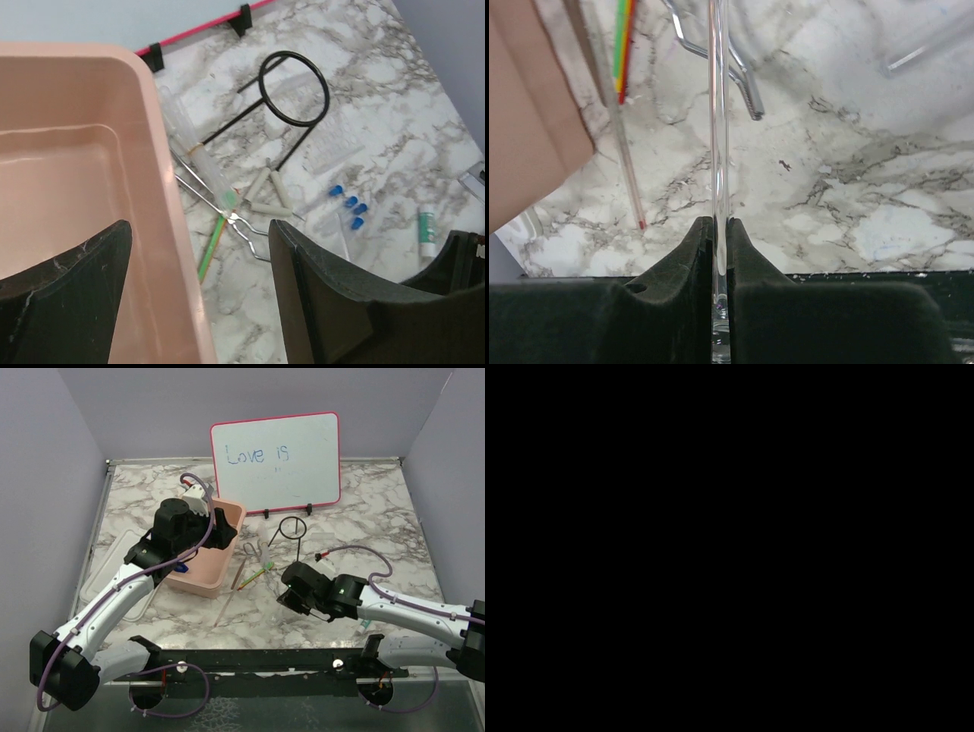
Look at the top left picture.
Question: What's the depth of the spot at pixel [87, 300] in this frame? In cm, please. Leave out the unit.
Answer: 9.2

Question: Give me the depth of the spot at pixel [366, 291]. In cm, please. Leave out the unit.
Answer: 7.0

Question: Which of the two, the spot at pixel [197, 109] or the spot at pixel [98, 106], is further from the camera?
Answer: spot at pixel [197, 109]

